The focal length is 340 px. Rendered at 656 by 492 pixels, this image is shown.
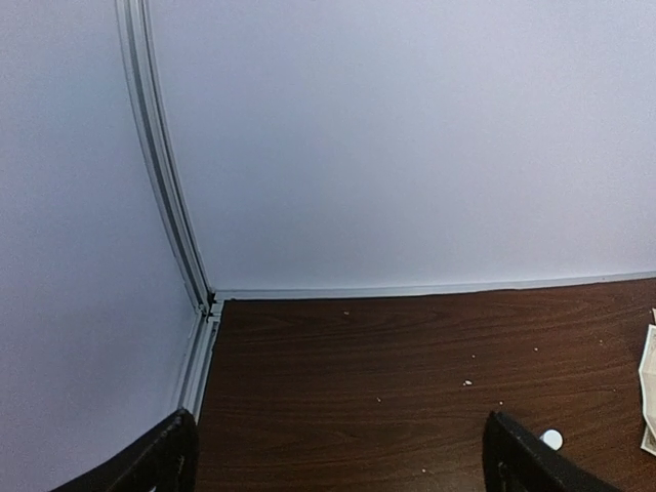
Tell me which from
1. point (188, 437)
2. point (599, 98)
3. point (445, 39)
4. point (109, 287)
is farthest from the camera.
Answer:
point (599, 98)

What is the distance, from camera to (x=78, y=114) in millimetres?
250

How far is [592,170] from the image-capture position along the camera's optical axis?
458 mm

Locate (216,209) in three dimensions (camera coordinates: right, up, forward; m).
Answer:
(-0.178, 0.070, 0.488)

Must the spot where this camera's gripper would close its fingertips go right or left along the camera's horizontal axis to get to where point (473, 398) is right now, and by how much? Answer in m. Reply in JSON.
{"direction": "right", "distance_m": 0.180}

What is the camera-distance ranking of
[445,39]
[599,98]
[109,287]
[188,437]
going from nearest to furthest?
[188,437], [109,287], [445,39], [599,98]

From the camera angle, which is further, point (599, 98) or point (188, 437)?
point (599, 98)

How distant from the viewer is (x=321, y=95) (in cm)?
39.5

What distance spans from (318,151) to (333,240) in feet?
0.474

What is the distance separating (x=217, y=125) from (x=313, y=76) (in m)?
0.139

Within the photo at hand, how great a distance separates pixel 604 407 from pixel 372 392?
0.354 metres

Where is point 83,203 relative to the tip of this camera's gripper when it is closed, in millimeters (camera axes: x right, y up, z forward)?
(-249, 105, 180)

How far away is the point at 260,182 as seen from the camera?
466 mm

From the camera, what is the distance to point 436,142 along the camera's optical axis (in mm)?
437

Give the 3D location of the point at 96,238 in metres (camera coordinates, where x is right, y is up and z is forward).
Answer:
(-0.248, 0.019, 0.298)

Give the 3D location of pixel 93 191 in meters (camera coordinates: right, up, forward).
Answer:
(-0.249, 0.067, 0.290)

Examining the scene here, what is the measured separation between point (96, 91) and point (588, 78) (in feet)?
2.083

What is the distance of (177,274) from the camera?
51.5cm

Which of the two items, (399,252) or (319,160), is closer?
(319,160)

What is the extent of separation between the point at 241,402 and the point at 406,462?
0.723ft

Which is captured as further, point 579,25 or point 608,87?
point 608,87

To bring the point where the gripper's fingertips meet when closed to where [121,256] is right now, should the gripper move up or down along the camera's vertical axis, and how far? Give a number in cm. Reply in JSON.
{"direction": "up", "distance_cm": 5.3}

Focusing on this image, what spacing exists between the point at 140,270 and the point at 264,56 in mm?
307

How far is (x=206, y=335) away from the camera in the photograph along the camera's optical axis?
50.6 cm

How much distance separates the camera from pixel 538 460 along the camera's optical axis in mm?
61

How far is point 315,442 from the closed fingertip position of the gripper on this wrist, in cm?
32.7

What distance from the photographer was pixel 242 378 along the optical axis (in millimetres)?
441
